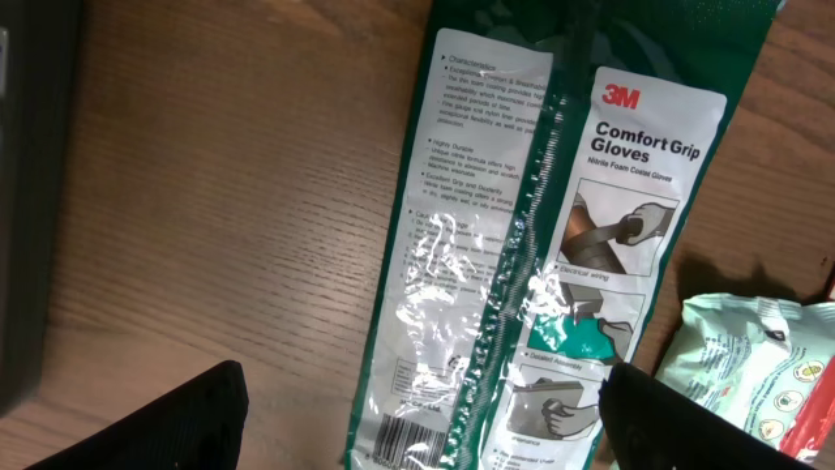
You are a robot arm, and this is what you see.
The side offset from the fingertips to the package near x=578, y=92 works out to 67 millimetres to the right.
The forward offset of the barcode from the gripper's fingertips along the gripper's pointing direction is 85 millimetres.
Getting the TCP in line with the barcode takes 5 millimetres to the left and 130 millimetres down.
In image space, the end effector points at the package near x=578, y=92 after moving up.
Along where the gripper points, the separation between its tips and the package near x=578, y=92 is 115 millimetres.
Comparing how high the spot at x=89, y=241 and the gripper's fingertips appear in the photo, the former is higher.
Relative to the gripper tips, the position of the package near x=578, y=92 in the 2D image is higher.
